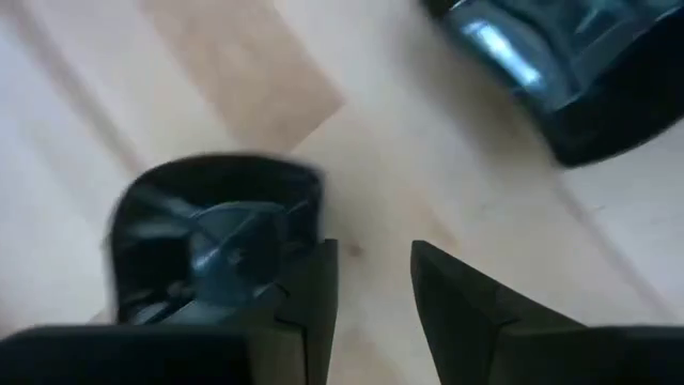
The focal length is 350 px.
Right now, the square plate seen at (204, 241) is 5.9 centimetres from the gripper tips.
